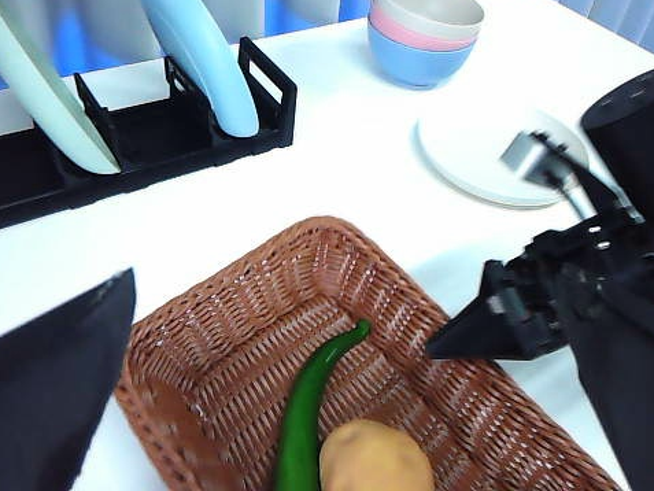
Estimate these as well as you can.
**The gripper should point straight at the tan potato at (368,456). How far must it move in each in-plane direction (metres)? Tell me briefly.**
Approximately 0.011 metres to the right and 0.221 metres down.

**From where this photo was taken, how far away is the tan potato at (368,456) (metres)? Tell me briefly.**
It's about 0.371 metres away.

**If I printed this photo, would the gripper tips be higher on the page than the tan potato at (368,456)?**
Yes.

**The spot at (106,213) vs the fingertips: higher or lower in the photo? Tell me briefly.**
The spot at (106,213) is higher in the photo.

